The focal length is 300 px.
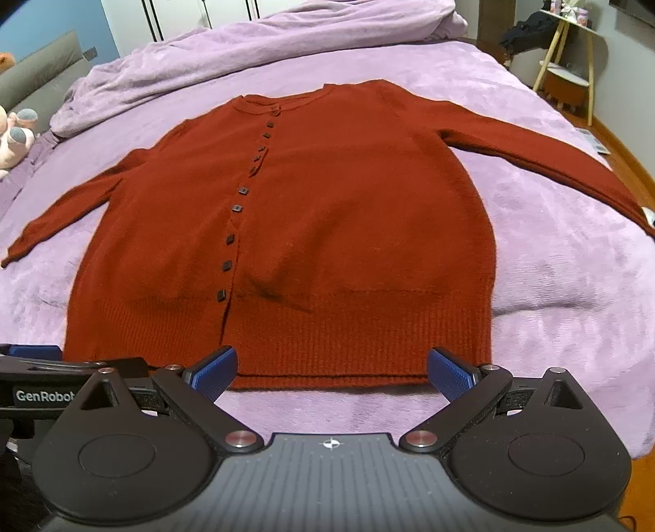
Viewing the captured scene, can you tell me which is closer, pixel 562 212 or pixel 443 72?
pixel 562 212

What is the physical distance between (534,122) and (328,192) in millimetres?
389

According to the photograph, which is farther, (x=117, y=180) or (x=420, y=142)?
(x=117, y=180)

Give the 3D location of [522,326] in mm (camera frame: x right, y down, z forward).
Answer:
(155, 39, 211)

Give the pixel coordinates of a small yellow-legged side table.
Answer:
(569,61)

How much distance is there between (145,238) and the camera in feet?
0.98

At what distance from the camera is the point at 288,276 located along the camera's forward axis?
0.808 feet

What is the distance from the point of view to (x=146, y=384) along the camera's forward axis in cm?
7.8

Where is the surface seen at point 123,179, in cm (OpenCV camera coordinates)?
(-33.2, -15.9, 38.9)

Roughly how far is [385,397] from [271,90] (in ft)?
1.98

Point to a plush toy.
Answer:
(14, 139)

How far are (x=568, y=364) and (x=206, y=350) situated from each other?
0.982 ft

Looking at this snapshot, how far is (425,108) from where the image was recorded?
0.40 meters

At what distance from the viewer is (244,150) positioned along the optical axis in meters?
0.38

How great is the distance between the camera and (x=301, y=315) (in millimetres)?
236

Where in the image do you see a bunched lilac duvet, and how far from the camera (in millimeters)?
(246, 45), 667 millimeters

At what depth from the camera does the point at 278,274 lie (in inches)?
9.69

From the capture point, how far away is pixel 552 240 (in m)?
0.23

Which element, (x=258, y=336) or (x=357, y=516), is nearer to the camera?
(x=357, y=516)

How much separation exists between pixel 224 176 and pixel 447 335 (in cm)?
30.7

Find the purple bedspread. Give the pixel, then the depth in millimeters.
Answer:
[553,262], 216 millimeters
